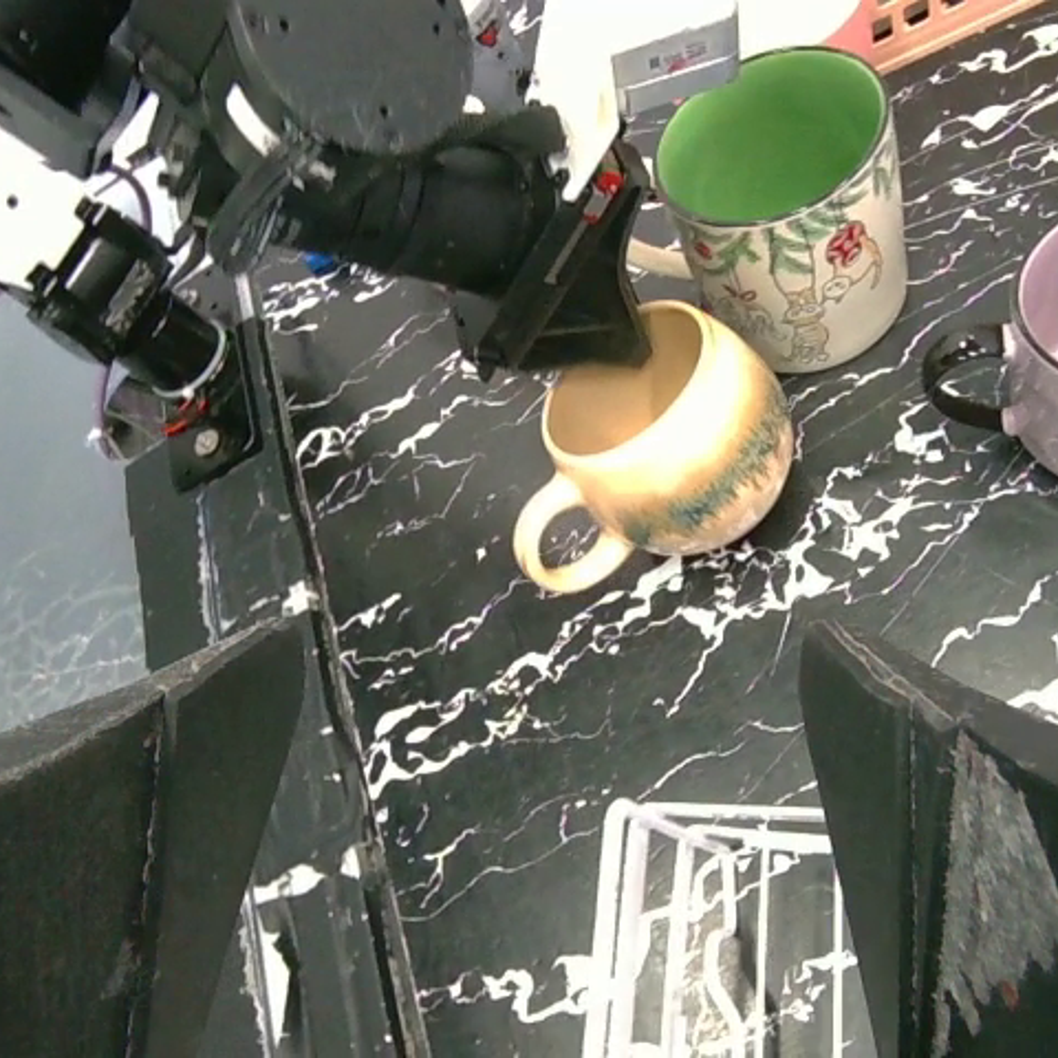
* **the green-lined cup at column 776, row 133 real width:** 10.1 centimetres.
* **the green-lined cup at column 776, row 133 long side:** 14.6 centimetres.
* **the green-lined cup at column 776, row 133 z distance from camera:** 41.4 centimetres.
